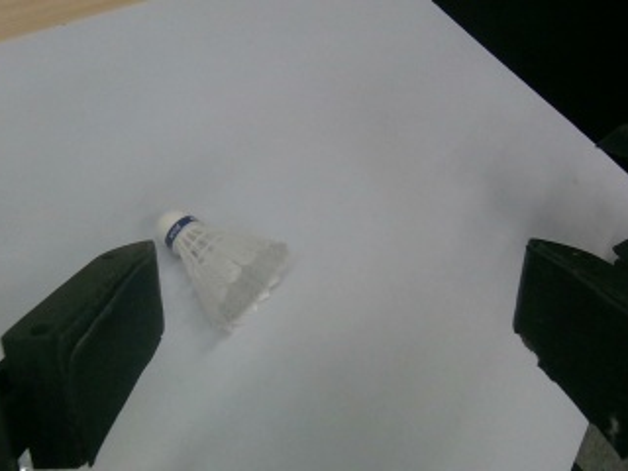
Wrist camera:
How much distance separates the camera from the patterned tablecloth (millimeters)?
There isn't a patterned tablecloth in this view.

